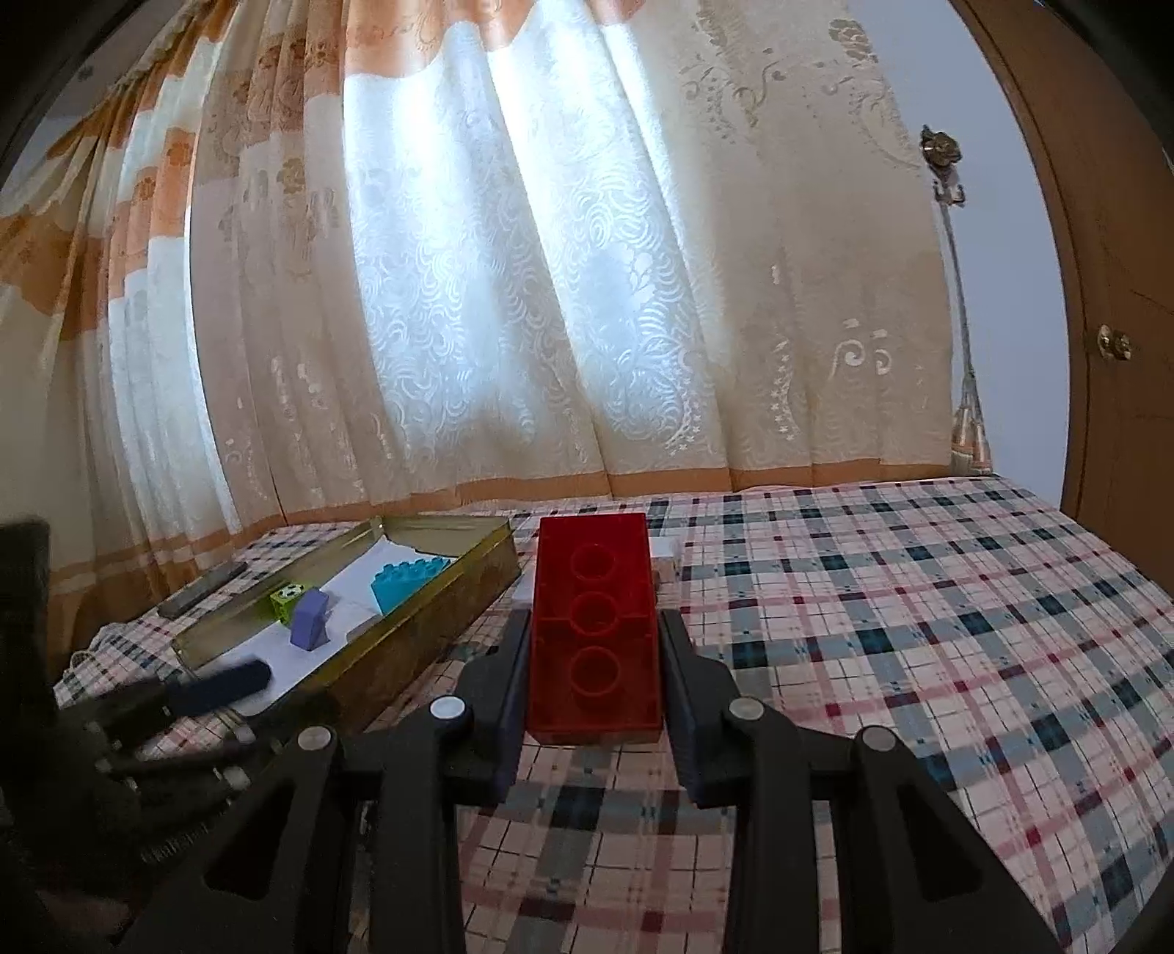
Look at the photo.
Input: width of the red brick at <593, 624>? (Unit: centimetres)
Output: About 3.1 centimetres
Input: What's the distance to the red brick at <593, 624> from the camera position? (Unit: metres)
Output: About 0.111 metres
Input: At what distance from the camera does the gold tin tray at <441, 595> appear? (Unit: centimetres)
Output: About 30.8 centimetres
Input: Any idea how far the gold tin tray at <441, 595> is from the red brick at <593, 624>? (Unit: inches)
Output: About 9.0 inches
